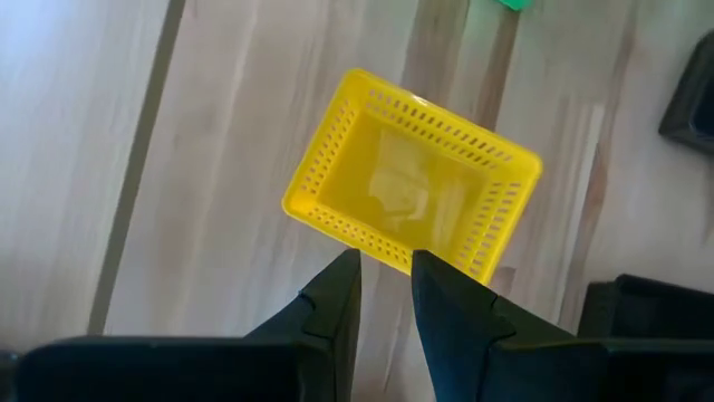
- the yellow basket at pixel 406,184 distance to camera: 307 mm
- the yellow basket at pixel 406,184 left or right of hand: Right
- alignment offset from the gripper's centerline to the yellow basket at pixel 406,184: Right: 29 mm / down: 34 mm
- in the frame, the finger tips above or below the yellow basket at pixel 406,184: Below
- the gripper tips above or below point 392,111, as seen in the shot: Below
